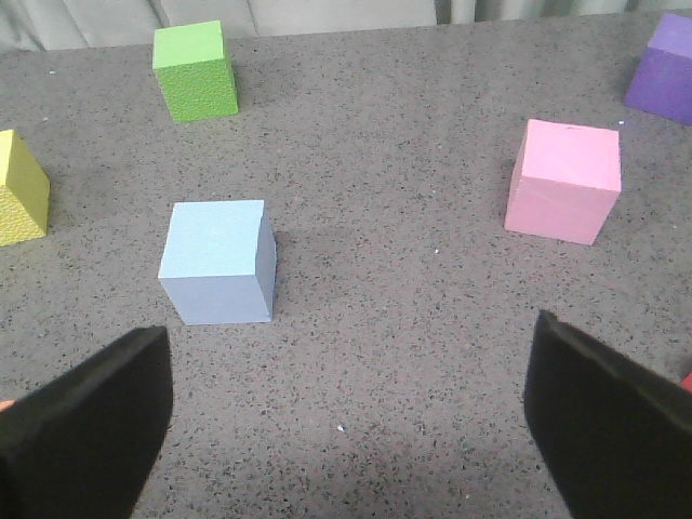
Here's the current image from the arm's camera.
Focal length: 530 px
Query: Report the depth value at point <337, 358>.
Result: Estimated at 34.7 centimetres.
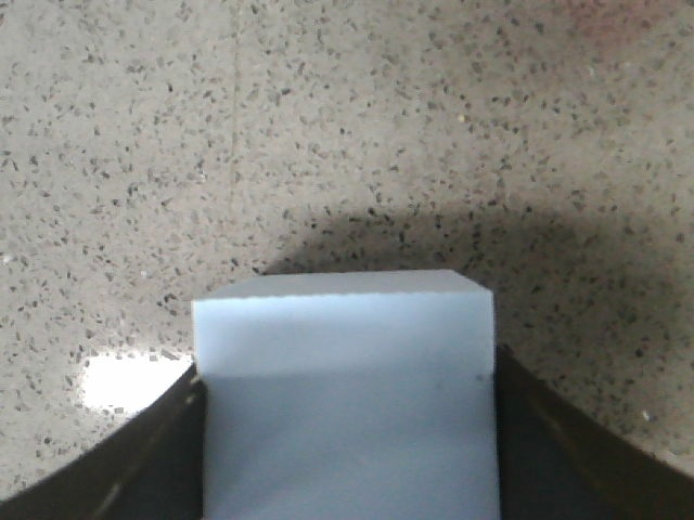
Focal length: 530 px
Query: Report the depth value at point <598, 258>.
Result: Estimated at 16.0 centimetres.
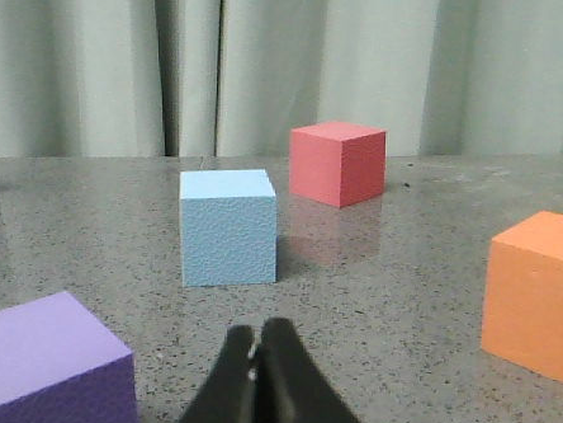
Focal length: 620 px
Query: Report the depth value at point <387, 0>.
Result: Estimated at 67.1 centimetres.
